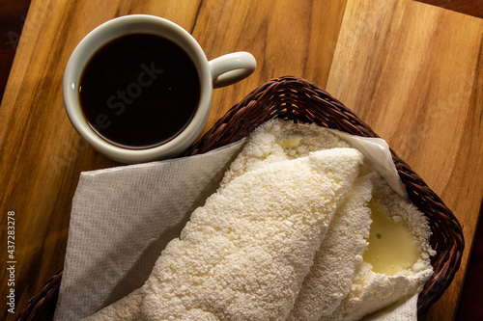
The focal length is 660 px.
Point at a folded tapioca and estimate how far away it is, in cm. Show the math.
Location: (252, 241)
Edges: (146, 318), (358, 152)
Apparent size = sqrt((358 - 146)^2 + (318 - 152)^2) = 269 px
Actual size: about 14.1 cm
Depth = focal length * actual size / apparent size = 660 * 14.1 / 269 = 34.6 cm
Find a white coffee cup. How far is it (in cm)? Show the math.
Location: (184, 41)
Edges: (65, 97), (254, 66)
Apparent size = sqrt((254 - 65)^2 + (97 - 66)^2) = 192 px
Actual size: about 9.8 cm
Depth = focal length * actual size / apparent size = 660 * 9.8 / 192 = 33.7 cm
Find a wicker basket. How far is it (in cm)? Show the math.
Location: (322, 115)
Edges: (59, 273), (422, 180)
Apparent size = sqrt((422 - 59)^2 + (273 - 180)^2) = 375 px
Actual size: about 20.9 cm
Depth = focal length * actual size / apparent size = 660 * 20.9 / 375 = 36.8 cm
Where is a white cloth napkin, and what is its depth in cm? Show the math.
Location: (153, 221)
Edges: (69, 244), (393, 166)
Apparent size = sqrt((393 - 69)^2 + (244 - 166)^2) = 333 px
Actual size: about 18.0 cm
Depth = focal length * actual size / apparent size = 660 * 18.0 / 333 = 35.7 cm
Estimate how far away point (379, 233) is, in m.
0.378
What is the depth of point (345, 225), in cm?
35.9
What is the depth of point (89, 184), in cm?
34.9
